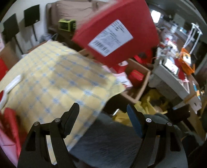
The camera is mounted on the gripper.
> Between the spot at pixel (106, 136) and the spot at pixel (74, 86), which is nearer the lens?
spot at pixel (106, 136)
> distance camera the yellow checked cloth at (54, 80)
Give it in centimeters. Number only.
18.9
> How far do you reckon the spot at pixel (76, 50) is from the yellow checked cloth at (54, 80) (centimeters)? Number only.
40.0
> Range to the spot at pixel (76, 50) (centimeters)? Number only.
51.5
> The spot at pixel (65, 75) vs the spot at pixel (164, 73), which is nearer the lens?
spot at pixel (65, 75)
